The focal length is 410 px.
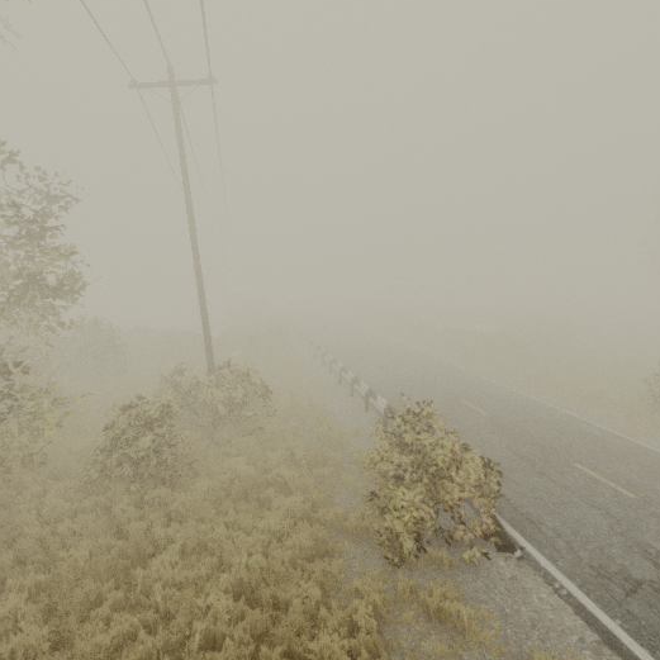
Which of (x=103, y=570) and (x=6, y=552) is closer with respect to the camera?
(x=103, y=570)

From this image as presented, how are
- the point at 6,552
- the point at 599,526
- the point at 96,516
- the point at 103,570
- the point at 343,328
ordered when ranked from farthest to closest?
the point at 343,328 > the point at 96,516 > the point at 599,526 > the point at 6,552 > the point at 103,570

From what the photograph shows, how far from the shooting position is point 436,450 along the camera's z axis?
7.43 m

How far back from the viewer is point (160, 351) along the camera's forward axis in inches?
1024

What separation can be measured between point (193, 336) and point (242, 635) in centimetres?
2197

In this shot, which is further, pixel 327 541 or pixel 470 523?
pixel 470 523

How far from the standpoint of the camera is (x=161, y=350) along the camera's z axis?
25.4 metres

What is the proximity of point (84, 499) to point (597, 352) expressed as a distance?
3125 centimetres

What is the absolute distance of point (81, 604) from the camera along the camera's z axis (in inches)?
253

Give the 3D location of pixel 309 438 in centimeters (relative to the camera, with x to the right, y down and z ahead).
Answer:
(-69, 366, 1345)

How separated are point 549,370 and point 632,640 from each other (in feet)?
60.5

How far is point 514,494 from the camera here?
32.3 ft

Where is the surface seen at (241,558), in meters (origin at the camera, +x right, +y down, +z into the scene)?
(-1.66, 4.26, 7.45)

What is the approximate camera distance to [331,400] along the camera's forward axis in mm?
17503

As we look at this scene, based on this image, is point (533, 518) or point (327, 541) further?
point (533, 518)

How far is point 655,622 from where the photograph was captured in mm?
6264

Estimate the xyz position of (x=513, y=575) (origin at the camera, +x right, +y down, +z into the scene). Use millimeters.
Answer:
(3354, 4513, 7414)

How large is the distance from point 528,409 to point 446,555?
34.1 ft

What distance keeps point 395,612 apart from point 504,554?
9.09 feet

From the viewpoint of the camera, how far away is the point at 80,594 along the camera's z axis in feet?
21.0

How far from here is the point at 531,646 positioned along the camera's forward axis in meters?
5.87

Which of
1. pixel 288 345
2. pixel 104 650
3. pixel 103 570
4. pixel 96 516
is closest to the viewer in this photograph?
pixel 104 650
